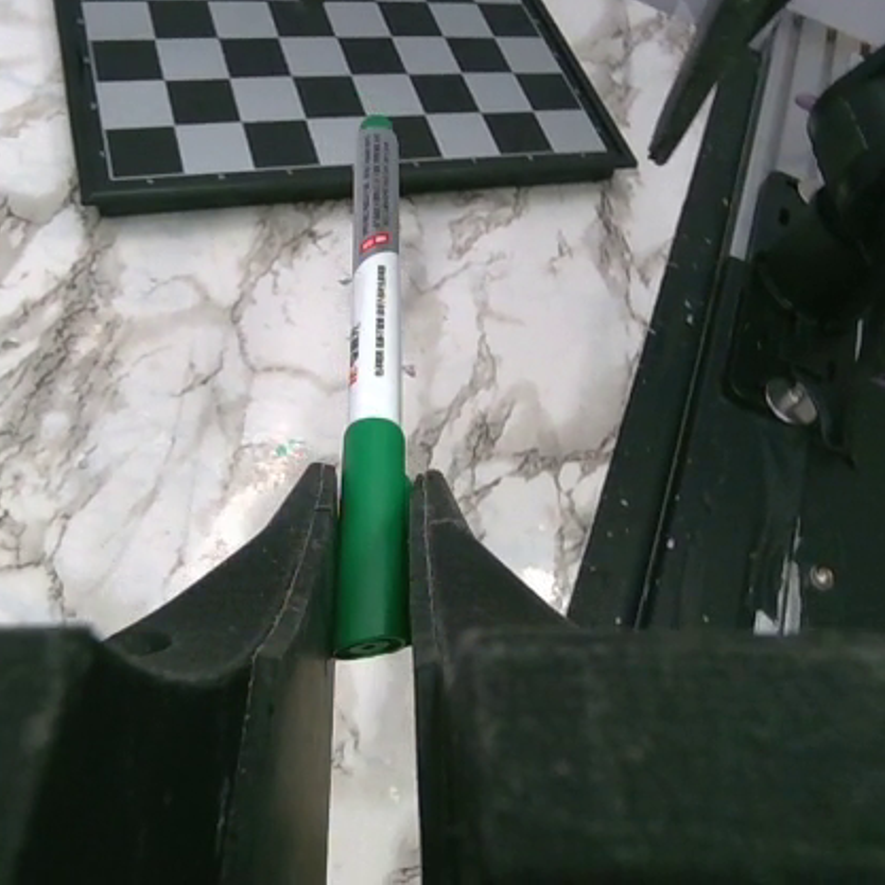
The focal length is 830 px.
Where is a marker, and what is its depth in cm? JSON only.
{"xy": [374, 501], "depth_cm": 13.3}
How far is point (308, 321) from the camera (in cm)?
41.3
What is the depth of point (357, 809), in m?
0.301
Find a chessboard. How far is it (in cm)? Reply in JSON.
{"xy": [219, 90], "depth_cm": 45.8}
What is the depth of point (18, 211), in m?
0.412
